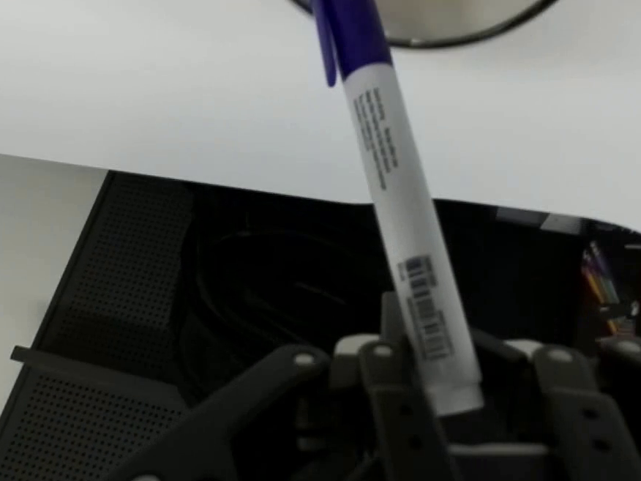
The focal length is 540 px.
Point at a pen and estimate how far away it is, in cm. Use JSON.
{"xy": [355, 48], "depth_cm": 15.1}
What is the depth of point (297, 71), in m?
0.329
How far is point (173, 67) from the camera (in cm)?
35.5
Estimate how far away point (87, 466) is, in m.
0.703
